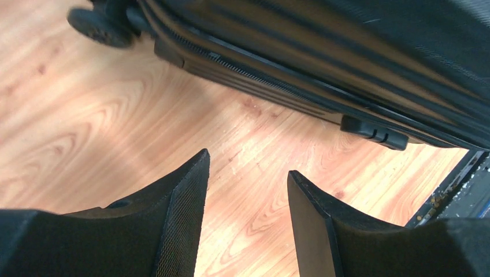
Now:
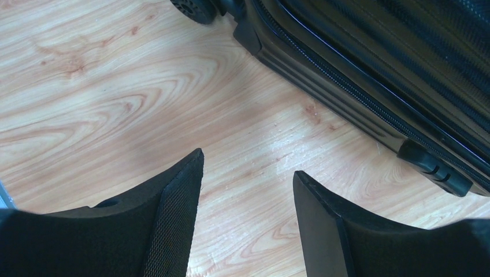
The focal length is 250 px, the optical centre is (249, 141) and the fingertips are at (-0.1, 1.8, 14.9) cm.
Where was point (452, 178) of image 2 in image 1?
[390, 136]
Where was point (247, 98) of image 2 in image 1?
[183, 108]
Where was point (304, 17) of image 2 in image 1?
[203, 26]
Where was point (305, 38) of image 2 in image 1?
[211, 46]
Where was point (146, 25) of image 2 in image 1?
[54, 61]
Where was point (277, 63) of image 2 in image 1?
[202, 71]
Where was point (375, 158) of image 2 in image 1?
[322, 133]
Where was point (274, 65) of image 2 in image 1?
[200, 72]
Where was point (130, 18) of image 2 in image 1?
[33, 58]
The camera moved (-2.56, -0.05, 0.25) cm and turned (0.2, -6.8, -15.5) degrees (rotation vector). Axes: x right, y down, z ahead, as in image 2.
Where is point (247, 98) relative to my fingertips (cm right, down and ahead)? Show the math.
Same point in image 1: (183, 108)
Lens distortion: small
With the camera's turn undone = (183, 108) rotated by (-0.2, 6.8, 15.5) degrees = (224, 97)
Parallax in x = 224 - 247 = -23 px
Pixels from centre = 224 - 249 = -25 px
Depth = (focal length * move right - pixels from centre * move ahead) / parallax = (250 * (-2.56) - (-25) * 0.25) / (-23) = (-640 - (-6.25)) / (-23) = -633.75 / (-23) = 27.6 cm
Right of the camera = (x - centre x) * depth / focal length = (247 - 249) * 27.6 / 250 = -0.2 cm
Down from the camera = (y - centre y) * depth / focal length = (98 - 141) * 27.6 / 250 = -4.7 cm
Offset = (right, down, depth) - fingertips = (-0.2, -4.7, 27.6) - (-0.1, 1.8, 14.9) = (-0.1, -6.5, 12.7) cm
Would the fingertips close on that exact spot? no
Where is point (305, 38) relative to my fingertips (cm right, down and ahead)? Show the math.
Same point in image 1: (211, 46)
Lens distortion: small
With the camera's turn undone = (211, 46) rotated by (-0.2, 6.8, 15.5) degrees = (267, 45)
Parallax in x = 267 - 305 = -38 px
Pixels from centre = 267 - 249 = 18 px
Depth = (focal length * move right - pixels from centre * move ahead) / parallax = (250 * (-2.56) - 18 * 0.25) / (-38) = (-640 - 4.5) / (-38) = -644.5 / (-38) = 17.0 cm
Right of the camera = (x - centre x) * depth / focal length = (305 - 249) * 17.0 / 250 = 3.8 cm
Down from the camera = (y - centre y) * depth / focal length = (38 - 141) * 17.0 / 250 = -7.0 cm
Offset = (right, down, depth) - fingertips = (3.8, -7.0, 17.0) - (-0.1, 1.8, 14.9) = (3.9, -8.8, 2.1) cm
Would the fingertips close on that exact spot? no
